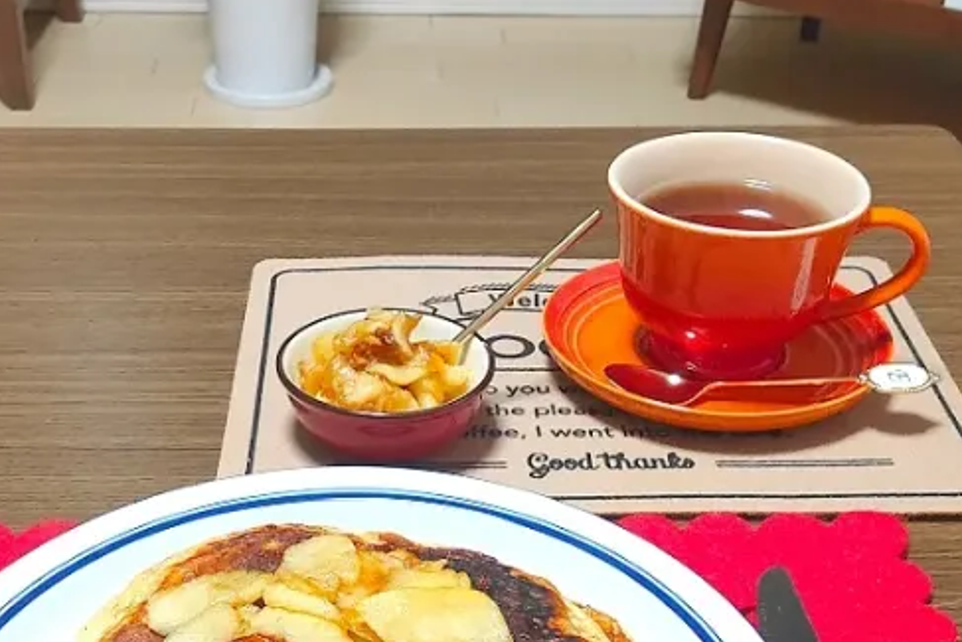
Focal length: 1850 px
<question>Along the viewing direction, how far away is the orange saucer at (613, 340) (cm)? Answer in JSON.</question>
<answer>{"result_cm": 78.8}</answer>
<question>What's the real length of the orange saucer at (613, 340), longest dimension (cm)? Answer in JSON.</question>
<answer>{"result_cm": 14.1}</answer>
